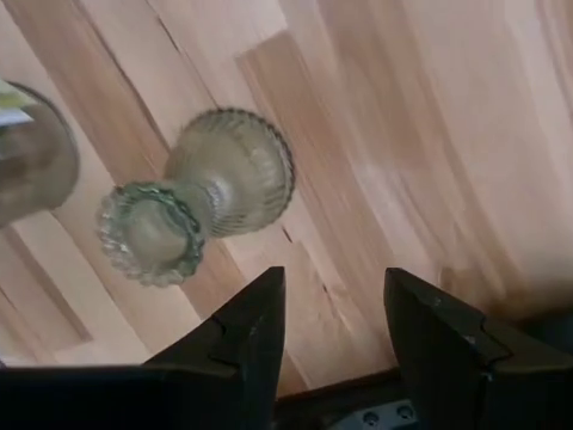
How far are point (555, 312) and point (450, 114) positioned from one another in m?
0.11

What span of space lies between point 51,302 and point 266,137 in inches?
7.99

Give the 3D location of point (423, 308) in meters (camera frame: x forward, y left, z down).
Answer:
(0.078, -0.028, 0.019)

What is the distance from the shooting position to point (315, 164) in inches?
8.05

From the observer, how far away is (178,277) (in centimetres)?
13.8

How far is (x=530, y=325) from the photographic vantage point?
0.620ft

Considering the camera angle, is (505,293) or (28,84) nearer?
(505,293)

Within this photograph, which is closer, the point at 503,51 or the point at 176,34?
the point at 503,51

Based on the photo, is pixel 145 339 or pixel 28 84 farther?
pixel 145 339

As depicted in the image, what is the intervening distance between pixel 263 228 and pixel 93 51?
133 millimetres

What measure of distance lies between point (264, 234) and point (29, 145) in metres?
0.13

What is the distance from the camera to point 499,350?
0.06m

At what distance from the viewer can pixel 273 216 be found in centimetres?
21.5

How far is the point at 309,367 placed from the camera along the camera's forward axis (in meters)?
0.26

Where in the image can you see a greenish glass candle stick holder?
[196, 192]

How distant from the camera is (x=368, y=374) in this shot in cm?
24.8

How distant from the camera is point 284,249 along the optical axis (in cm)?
22.8

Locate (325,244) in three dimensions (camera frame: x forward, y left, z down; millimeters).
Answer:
(220, -22, 17)
